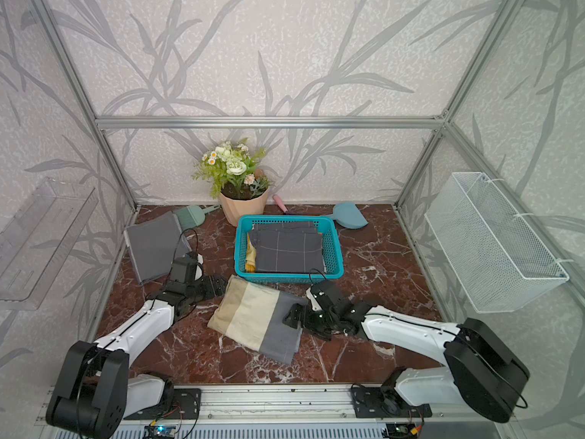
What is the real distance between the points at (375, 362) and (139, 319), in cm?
68.4
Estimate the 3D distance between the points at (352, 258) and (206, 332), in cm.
59.2
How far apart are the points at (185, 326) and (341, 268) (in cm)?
53.1
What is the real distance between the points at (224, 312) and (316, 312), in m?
0.29
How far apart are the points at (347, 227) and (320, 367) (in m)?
0.56
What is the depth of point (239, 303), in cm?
90.5
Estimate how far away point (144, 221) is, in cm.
117.8
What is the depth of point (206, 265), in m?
1.04
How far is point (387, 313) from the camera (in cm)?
59.3
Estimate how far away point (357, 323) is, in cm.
61.4
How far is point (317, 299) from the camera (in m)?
0.71
